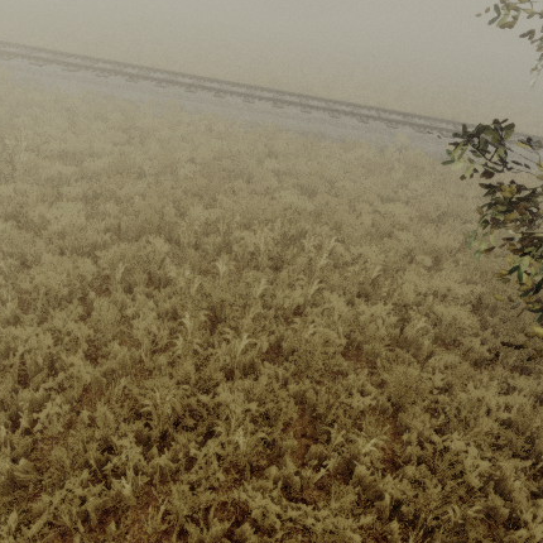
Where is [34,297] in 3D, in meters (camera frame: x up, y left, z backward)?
(-0.37, 3.36, -5.54)

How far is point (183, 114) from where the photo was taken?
41.3 feet

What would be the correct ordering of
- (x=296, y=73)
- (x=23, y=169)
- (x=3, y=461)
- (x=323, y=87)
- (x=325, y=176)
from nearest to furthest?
(x=3, y=461), (x=23, y=169), (x=325, y=176), (x=323, y=87), (x=296, y=73)

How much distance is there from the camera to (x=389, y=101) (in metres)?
20.6

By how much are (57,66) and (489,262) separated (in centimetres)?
1561

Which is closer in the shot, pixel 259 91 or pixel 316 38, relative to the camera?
pixel 259 91

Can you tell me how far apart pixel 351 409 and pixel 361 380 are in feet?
1.44

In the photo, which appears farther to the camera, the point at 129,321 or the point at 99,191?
the point at 99,191

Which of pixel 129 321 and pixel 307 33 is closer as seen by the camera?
pixel 129 321

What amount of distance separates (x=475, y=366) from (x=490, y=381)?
542 millimetres

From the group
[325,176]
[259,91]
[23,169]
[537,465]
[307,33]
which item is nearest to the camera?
[537,465]

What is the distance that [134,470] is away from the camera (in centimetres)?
421

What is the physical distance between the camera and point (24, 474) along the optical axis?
385 cm

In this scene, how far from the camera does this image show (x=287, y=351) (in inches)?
228

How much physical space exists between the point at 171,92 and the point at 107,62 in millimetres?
3852

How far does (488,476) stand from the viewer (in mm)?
4794

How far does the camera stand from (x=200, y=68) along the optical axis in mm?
19627

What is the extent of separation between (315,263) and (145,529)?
15.7ft

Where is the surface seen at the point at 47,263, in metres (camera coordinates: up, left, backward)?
(0.13, 3.47, -6.05)

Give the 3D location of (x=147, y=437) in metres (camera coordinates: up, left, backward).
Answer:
(-1.83, 1.38, -4.37)

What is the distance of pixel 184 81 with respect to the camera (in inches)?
626

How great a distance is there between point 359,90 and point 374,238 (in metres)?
14.6

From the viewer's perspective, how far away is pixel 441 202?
11.0 metres
